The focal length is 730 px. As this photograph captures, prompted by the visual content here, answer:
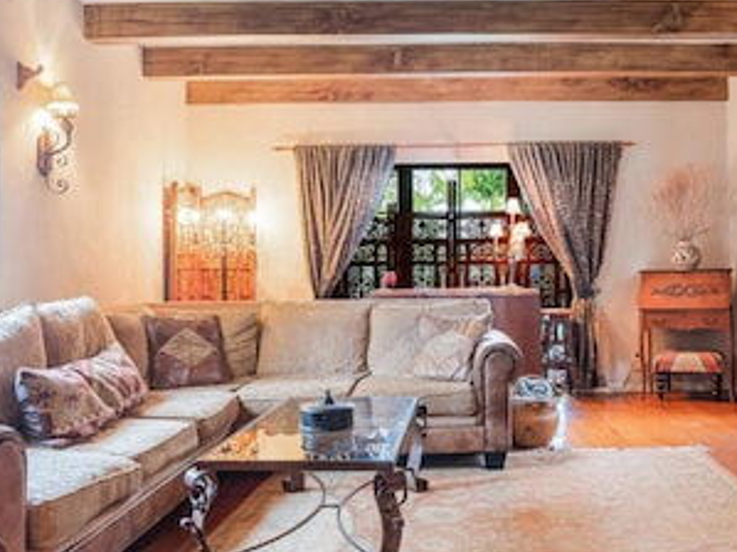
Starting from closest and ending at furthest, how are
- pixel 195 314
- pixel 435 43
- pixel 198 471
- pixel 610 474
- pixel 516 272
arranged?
pixel 198 471 < pixel 610 474 < pixel 195 314 < pixel 435 43 < pixel 516 272

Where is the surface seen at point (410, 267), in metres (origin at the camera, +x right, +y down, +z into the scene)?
(0.41, -0.08, 6.73)

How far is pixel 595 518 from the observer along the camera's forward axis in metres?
3.02

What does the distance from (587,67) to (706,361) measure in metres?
2.50

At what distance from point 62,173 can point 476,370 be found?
2683mm

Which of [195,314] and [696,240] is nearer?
[195,314]

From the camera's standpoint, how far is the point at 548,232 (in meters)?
6.36

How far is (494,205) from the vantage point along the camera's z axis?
261 inches

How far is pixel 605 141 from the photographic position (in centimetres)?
625

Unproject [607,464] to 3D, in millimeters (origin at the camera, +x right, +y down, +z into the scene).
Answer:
(1301, 1020, 3820)

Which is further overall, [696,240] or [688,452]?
[696,240]

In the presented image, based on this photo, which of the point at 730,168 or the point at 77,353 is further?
the point at 730,168

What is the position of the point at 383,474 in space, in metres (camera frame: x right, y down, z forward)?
(0.06, 0.65, 2.39)

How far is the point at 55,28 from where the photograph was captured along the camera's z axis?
4.52 metres

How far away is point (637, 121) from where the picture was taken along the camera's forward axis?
20.6 ft

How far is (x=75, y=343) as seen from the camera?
144 inches

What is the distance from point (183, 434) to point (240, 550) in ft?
1.90

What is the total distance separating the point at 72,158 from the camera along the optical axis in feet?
15.2

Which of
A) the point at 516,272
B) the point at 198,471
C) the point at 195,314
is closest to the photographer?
the point at 198,471

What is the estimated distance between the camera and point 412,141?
6.55 meters

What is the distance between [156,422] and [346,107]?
404cm

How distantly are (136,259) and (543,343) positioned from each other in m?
3.40

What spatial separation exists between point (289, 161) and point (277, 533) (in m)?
4.18
